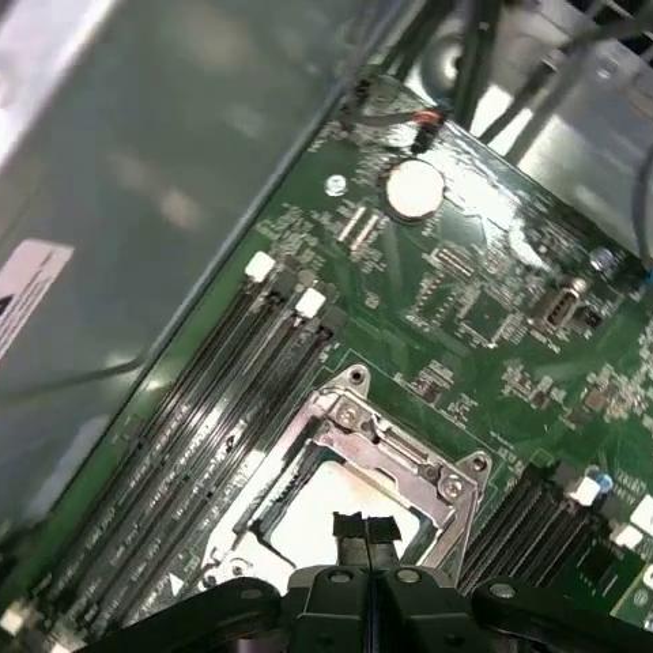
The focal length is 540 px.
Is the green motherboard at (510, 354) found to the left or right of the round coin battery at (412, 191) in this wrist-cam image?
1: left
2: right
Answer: 2
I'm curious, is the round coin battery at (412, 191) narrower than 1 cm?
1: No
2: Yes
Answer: 1
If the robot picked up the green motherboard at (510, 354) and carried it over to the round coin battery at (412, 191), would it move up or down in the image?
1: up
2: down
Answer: 1
